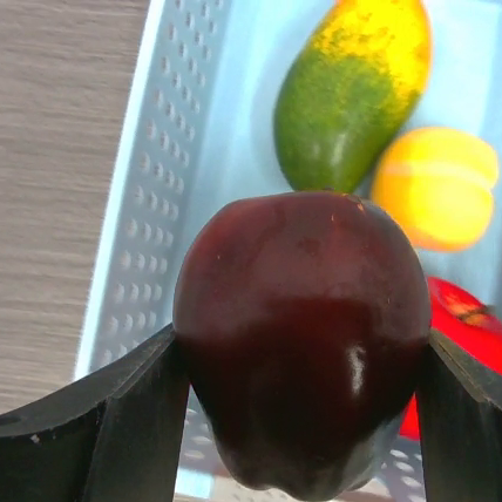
(1) Suppose a detector swapped the horizontal pixel positions of the dark purple-red fake fruit near 302,307 and the red fruit near 461,317, with x growing rightward. Would the x-value it gives the dark purple-red fake fruit near 302,307 be too small or too large?
Solution: Too large.
(2) For a person standing opposite the camera and facing it, which side of the red fruit near 461,317 is the dark purple-red fake fruit near 302,307 on from their point of view, right or left?
Solution: Right.
(3) Switching sharp focus from the dark purple-red fake fruit near 302,307 to the red fruit near 461,317, should the focus distance move farther or nearer?
Solution: Farther.
